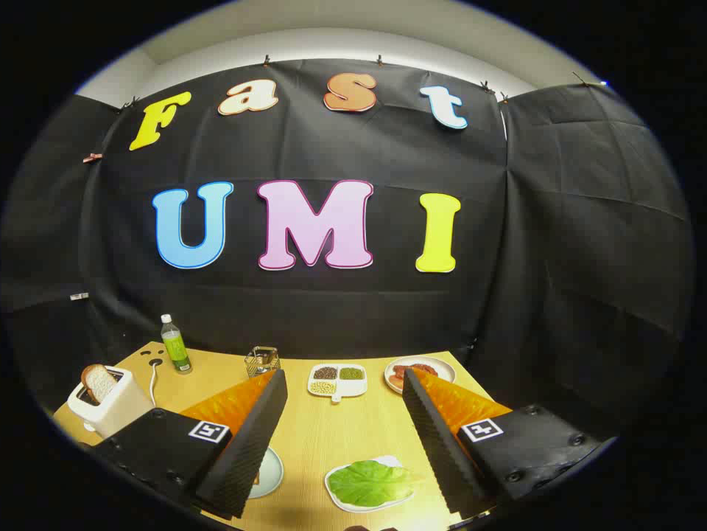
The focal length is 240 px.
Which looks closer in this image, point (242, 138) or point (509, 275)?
point (242, 138)

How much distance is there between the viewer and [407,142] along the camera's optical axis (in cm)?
75.6

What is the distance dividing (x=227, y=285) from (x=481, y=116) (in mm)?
1332

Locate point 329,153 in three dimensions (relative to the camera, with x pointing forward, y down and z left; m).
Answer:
(0.720, -0.426, 0.077)

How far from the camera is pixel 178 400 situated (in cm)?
40.1

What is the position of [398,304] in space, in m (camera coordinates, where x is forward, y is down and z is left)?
(0.797, 0.149, -0.154)

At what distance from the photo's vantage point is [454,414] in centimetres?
8.2

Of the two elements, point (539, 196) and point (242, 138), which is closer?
point (242, 138)

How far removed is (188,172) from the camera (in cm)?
65.7

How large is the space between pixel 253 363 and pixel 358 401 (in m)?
0.290

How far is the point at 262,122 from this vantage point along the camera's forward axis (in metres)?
0.676

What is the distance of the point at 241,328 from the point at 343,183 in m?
0.649

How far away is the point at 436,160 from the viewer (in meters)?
0.777

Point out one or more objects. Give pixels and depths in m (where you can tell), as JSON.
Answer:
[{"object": "wooden table", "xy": [343, 431], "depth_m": 0.391}, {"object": "round plate", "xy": [269, 472]}, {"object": "green leaf", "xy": [371, 482]}, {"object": "green bottle", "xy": [174, 344], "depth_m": 0.521}, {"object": "small glass", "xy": [262, 361]}, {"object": "white tray", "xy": [351, 504]}]

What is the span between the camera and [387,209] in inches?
30.04

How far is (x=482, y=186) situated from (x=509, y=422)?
3.199ft

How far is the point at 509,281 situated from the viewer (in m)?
0.816
